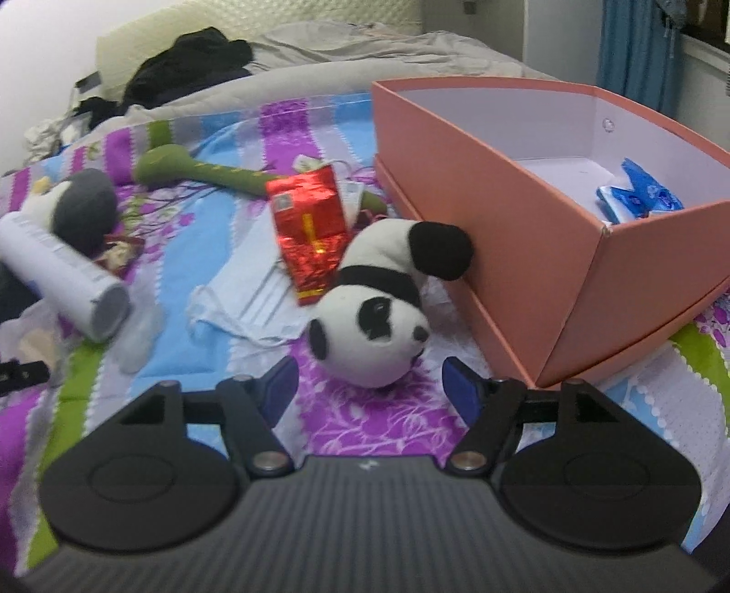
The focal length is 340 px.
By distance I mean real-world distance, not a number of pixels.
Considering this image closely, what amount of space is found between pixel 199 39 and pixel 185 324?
96.1 centimetres

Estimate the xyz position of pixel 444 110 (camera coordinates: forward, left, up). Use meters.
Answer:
(0.341, -0.084, 0.191)

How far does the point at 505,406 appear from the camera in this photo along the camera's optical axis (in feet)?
0.25

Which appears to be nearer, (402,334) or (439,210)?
(402,334)

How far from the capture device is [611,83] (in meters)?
1.53

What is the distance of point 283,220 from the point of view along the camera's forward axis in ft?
0.82

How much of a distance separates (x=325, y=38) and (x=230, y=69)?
298 millimetres

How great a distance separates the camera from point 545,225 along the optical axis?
11.3 cm

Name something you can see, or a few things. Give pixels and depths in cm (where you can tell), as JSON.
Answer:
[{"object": "panda plush", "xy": [378, 310], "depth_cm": 16.0}, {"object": "grey blanket", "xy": [365, 55]}, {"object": "pink open box", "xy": [515, 228], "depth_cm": 13.4}, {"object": "white face mask", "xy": [246, 296], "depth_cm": 24.5}, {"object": "red foil packet", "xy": [310, 228], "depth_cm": 25.2}, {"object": "penguin", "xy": [84, 209], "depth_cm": 28.1}]

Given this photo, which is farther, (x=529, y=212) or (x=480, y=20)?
(x=480, y=20)

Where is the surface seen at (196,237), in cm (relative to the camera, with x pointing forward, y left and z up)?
(31.0, 17.4, 4.3)

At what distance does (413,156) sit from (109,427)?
24.4 centimetres

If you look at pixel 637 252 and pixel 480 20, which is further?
pixel 480 20

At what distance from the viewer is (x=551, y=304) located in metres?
0.12

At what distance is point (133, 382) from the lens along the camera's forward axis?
184 millimetres

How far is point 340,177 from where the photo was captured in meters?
0.39

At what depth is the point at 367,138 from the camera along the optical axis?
0.46m

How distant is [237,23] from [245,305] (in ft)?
5.84
